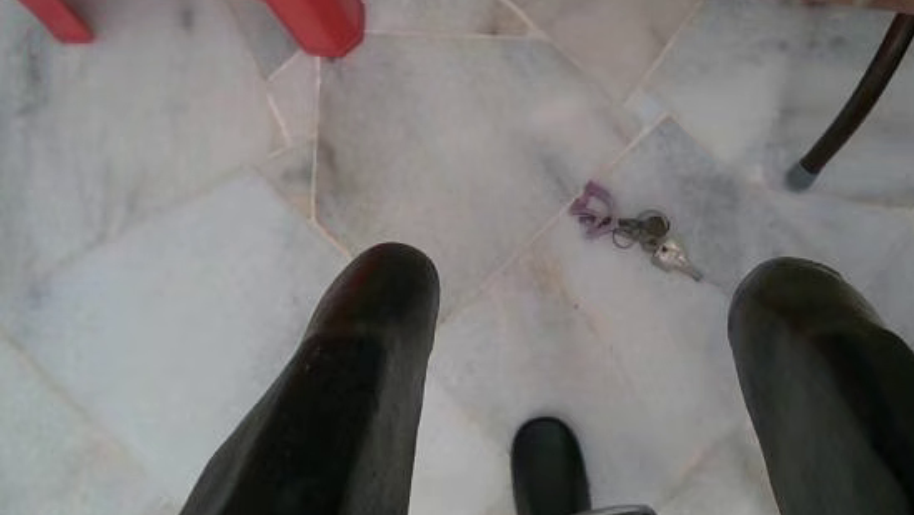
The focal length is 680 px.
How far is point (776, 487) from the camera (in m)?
0.090
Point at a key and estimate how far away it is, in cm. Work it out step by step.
Pixel: (668, 257)
Edge pixels: (658, 245), (689, 276)
Apparent size = √((689 − 658)² + (276 − 245)²) = 44 px
Actual size ≈ 4.4 cm
Depth = focal length × actual size / apparent size = 680 × 4.4 / 44 = 68.0 cm
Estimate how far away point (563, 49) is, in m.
0.730
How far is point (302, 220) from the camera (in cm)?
70.2
